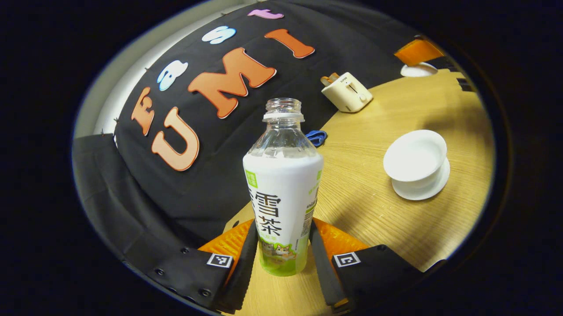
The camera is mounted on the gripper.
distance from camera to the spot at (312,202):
9.7 cm.
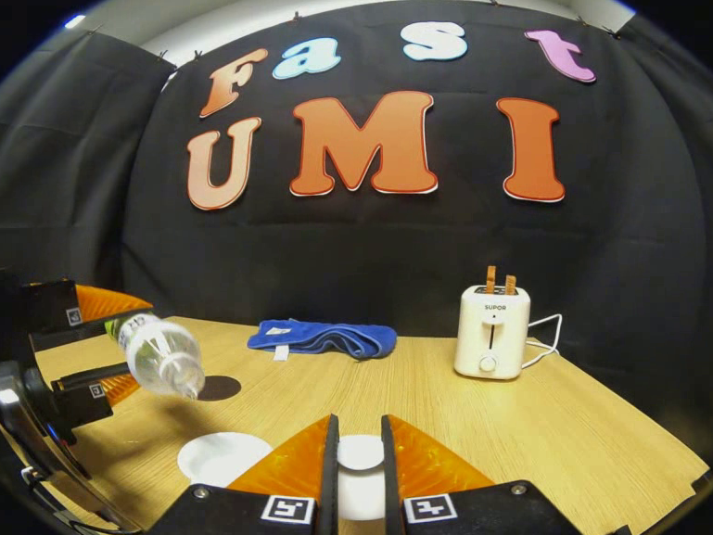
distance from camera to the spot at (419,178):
64.0 cm.
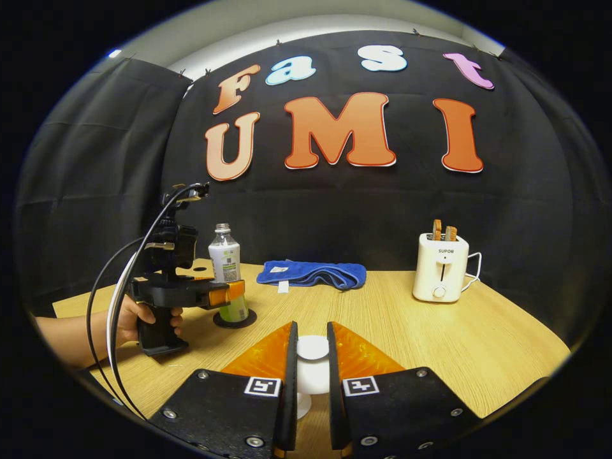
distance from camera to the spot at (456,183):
48.3 cm.
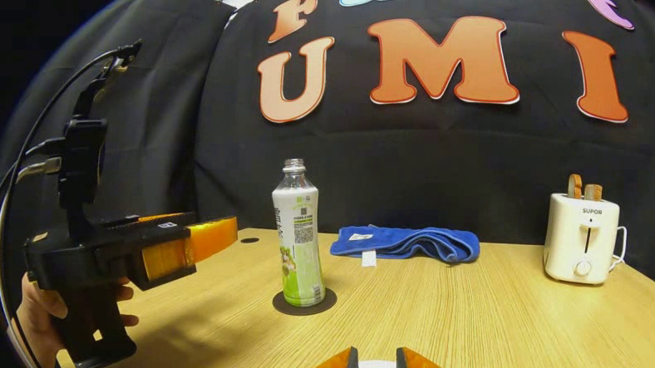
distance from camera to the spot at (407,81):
60.4 cm.
